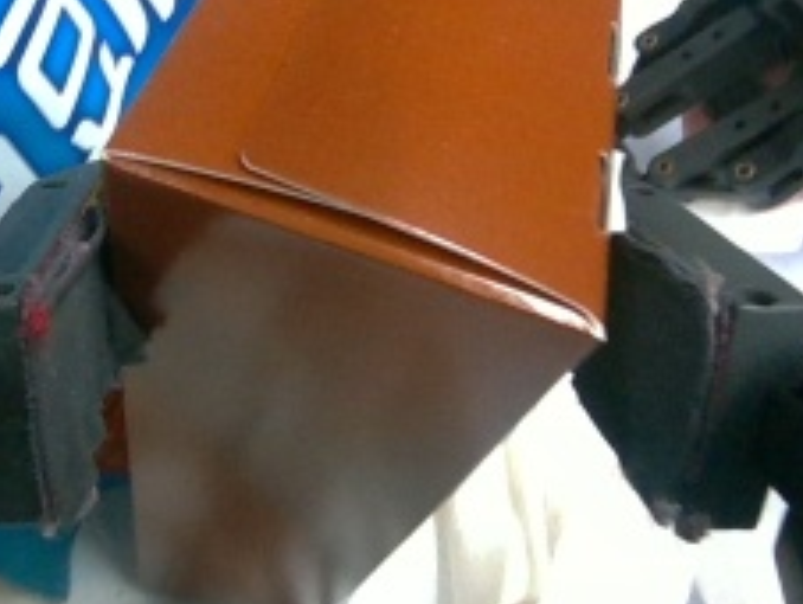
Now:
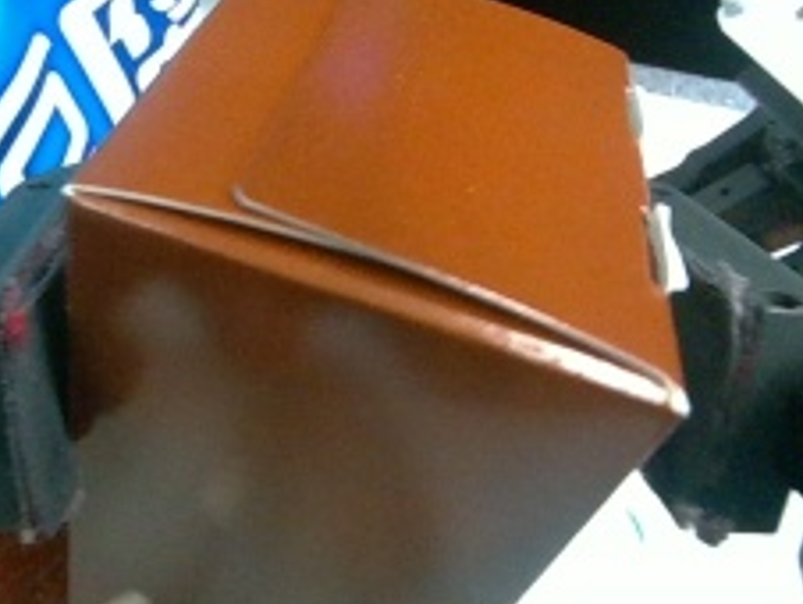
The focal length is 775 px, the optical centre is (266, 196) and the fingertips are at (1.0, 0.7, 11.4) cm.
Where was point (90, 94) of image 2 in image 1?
out of view
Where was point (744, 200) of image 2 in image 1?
[734, 42]
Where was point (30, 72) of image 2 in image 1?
out of view
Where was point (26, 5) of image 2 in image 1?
out of view
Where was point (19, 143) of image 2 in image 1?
[34, 42]
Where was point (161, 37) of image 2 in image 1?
out of view
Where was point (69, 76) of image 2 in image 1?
out of view
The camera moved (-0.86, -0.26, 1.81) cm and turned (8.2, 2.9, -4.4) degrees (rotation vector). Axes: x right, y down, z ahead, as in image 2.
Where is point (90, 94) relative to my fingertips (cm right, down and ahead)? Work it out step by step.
Match in image 1: out of view, so can't triangulate
Estimated depth ≈ 14.4 cm
Right of the camera = (x - centre x) × depth / focal length = (90 - 266) × 14.4 / 775 = -3.3 cm
Down from the camera = (y - centre y) × depth / focal length = (94 - 196) × 14.4 / 775 = -1.9 cm
From the fingertips = (right, down, depth) - fingertips = (-3.3, -1.9, 14.4) - (1.0, 0.7, 11.4) = (-4.3, -2.6, 3.0) cm
If I closed now, would that point be between the fingertips? no
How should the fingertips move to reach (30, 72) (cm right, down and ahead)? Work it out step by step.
Match in image 1: out of view, so can't triangulate
Estimated depth ≈ 12.7 cm
Right of the camera = (x - centre x) × depth / focal length = (30 - 266) × 12.7 / 775 = -3.9 cm
Down from the camera = (y - centre y) × depth / focal length = (72 - 196) × 12.7 / 775 = -2.0 cm
From the fingertips = (right, down, depth) - fingertips = (-3.9, -2.0, 12.7) - (1.0, 0.7, 11.4) = (-4.9, -2.7, 1.3) cm
If I closed now, would that point be between the fingertips? no
